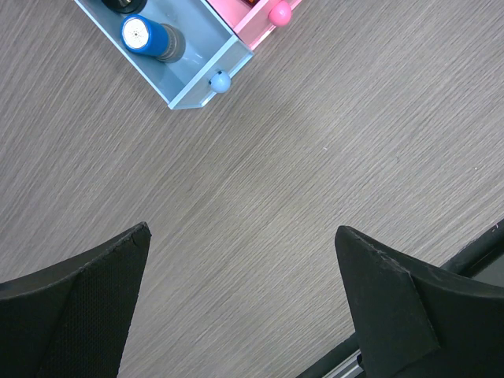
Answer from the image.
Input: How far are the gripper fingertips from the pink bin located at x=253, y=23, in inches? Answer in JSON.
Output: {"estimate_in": 6.6}
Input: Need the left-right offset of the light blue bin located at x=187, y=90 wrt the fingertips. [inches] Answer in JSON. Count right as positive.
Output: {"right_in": -1.8}
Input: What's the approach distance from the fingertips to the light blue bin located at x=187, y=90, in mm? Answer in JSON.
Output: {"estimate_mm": 128}
